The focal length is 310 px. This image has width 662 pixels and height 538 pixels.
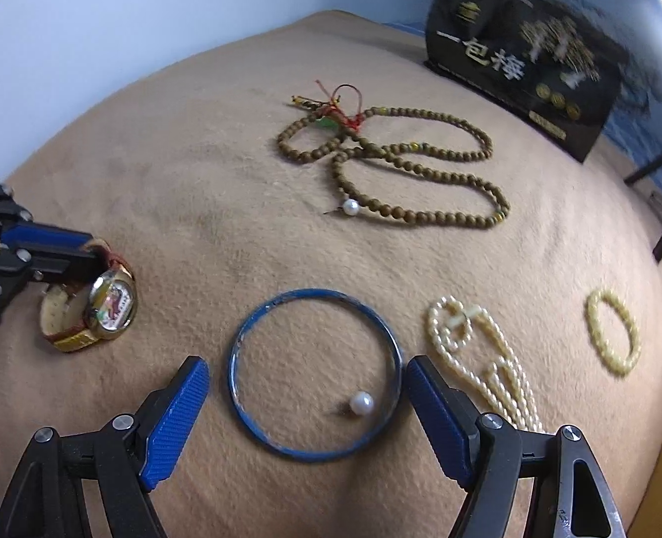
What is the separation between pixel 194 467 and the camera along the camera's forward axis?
88 millimetres

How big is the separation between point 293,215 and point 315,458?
4.46 inches

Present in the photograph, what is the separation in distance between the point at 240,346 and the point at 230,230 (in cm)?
6.1

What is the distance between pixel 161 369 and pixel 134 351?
1.7 cm

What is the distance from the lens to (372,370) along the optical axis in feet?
0.374

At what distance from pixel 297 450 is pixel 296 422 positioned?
1.1cm

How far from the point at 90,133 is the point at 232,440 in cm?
30.8

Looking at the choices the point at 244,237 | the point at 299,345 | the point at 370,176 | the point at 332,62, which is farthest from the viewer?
the point at 332,62

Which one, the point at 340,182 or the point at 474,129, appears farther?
the point at 474,129

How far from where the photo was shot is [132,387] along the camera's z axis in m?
0.102

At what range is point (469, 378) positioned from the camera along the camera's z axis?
0.111 metres

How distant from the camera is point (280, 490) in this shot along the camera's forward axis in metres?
0.087

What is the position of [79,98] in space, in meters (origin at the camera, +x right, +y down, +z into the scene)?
(-0.293, -0.210, 0.226)

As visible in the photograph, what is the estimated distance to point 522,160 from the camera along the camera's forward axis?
20.6 cm

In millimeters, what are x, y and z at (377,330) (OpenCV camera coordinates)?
(19, 25, 123)

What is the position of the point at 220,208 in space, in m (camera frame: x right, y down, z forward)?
(-0.060, -0.033, 0.155)

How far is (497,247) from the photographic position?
15.1 cm

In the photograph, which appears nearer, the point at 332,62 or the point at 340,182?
the point at 340,182

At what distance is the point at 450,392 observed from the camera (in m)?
0.086

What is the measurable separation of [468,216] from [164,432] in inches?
6.63

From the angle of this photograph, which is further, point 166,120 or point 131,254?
point 166,120

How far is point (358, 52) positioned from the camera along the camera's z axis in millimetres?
312

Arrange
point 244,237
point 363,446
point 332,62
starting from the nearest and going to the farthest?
point 363,446, point 244,237, point 332,62
